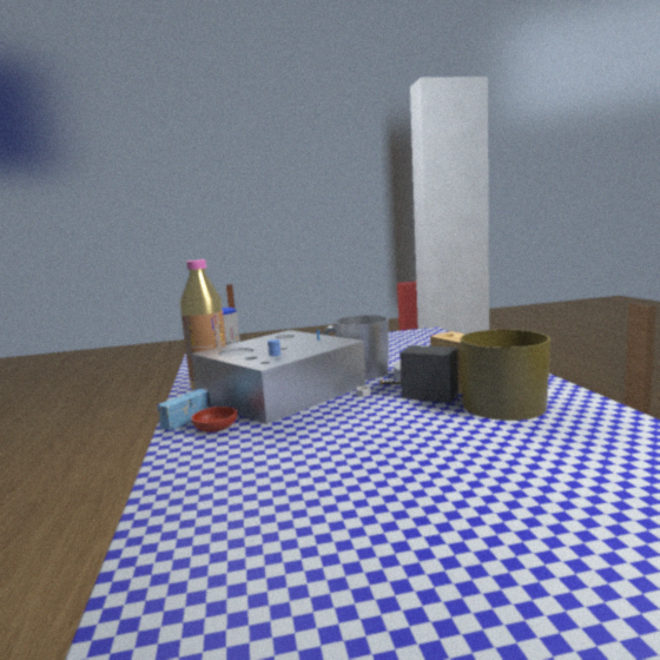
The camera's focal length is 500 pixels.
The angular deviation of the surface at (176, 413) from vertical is 0°.
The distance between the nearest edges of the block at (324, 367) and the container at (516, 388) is 16.1cm.
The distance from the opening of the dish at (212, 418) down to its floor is 1.4cm.
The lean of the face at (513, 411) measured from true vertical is 2°.
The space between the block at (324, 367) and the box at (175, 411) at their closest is 1.7cm.
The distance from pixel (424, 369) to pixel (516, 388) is 13.1cm.
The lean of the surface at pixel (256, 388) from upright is 0°.
